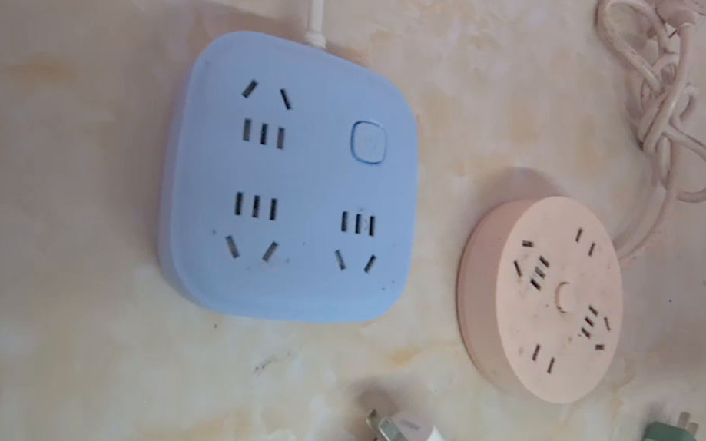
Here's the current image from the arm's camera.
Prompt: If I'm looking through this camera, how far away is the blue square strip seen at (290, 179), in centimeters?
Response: 19.2

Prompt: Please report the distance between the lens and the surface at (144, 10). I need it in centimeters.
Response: 20.1

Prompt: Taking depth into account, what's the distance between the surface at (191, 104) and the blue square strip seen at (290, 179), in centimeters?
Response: 4.1

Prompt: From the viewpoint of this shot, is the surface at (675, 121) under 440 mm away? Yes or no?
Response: Yes.

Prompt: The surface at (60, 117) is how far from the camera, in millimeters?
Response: 186

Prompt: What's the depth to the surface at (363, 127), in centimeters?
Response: 20.7

